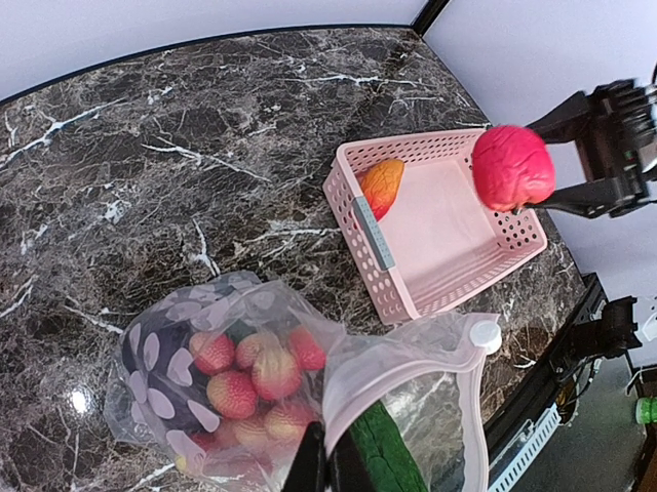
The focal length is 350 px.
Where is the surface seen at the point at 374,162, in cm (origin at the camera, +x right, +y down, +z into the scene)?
(7.1, -11.1, 44.8)

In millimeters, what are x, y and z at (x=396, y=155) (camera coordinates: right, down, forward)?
(102, -123, 452)

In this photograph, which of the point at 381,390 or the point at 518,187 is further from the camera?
the point at 518,187

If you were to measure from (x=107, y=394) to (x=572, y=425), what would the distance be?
2.309 feet

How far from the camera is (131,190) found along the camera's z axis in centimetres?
36.3

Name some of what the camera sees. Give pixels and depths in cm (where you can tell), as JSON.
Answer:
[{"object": "dark green cucumber", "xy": [395, 461]}, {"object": "whitish zipper", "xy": [411, 371]}, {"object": "pink lattice basket", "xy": [375, 231], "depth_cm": 35.1}]

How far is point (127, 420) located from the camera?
0.28m

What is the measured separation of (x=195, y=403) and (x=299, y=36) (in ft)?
1.94

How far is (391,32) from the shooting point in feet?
2.17

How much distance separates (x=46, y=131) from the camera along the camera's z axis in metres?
0.34

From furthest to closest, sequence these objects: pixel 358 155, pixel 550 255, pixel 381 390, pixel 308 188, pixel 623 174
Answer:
pixel 550 255
pixel 308 188
pixel 358 155
pixel 623 174
pixel 381 390

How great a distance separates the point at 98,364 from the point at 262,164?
30.2 centimetres

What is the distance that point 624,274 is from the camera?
568 millimetres

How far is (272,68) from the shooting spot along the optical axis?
1.645ft

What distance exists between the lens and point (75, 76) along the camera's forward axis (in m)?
0.38

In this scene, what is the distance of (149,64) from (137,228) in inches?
10.49

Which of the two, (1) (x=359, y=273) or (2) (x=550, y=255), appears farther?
(2) (x=550, y=255)

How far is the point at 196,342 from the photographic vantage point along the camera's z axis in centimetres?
26.8
